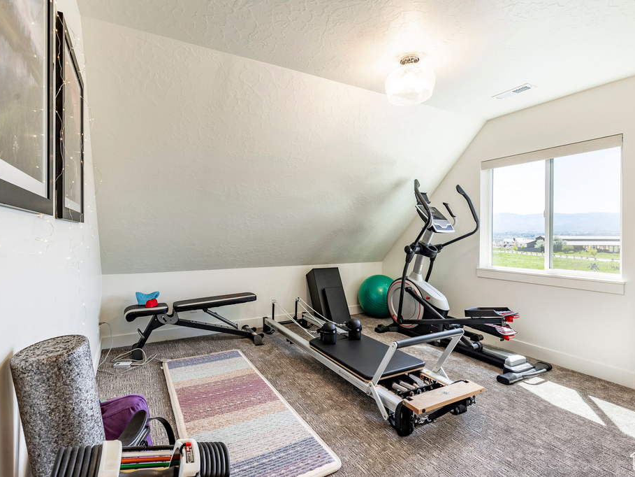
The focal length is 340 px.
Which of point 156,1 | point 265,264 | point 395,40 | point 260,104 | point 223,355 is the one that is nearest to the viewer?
point 156,1

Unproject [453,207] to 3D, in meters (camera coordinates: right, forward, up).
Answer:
(1.67, 4.30, 0.39)

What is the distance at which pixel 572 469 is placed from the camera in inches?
71.7

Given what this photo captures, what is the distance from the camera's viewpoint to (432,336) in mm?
2156

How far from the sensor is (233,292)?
4204mm

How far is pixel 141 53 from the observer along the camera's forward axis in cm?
215

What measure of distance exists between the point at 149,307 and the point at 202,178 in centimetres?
137

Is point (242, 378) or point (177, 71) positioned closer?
point (177, 71)

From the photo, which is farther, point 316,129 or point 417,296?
point 417,296

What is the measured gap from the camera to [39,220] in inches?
43.6

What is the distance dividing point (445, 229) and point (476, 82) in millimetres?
1469

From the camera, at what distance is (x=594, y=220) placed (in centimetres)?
318

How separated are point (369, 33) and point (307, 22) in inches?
16.0

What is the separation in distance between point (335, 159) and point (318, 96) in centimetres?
76

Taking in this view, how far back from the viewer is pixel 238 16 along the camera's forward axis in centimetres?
198

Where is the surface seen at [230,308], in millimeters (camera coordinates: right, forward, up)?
(-1073, 4160, -863)

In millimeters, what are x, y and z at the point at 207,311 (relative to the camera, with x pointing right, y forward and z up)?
(-1171, 3583, -775)

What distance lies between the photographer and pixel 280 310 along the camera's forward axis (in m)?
4.53

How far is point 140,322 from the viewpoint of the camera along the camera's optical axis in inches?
142

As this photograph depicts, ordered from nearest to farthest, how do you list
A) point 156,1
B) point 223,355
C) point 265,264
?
point 156,1 < point 223,355 < point 265,264

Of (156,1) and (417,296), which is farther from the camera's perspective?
(417,296)

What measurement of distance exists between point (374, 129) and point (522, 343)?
259 cm

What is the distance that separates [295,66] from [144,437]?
96.3 inches
